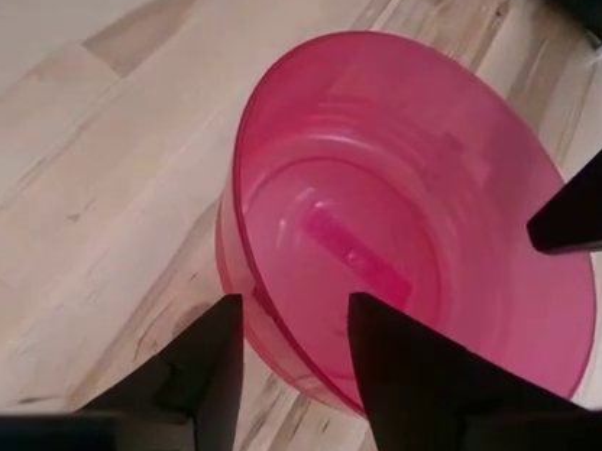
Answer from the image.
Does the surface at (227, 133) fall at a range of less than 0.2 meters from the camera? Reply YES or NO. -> NO
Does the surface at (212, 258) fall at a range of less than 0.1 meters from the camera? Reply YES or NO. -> NO
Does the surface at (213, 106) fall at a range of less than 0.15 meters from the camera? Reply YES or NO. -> NO
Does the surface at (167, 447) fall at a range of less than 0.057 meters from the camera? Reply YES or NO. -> YES
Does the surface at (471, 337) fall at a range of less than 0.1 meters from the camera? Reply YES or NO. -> NO
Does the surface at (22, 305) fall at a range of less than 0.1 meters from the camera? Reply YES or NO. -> NO
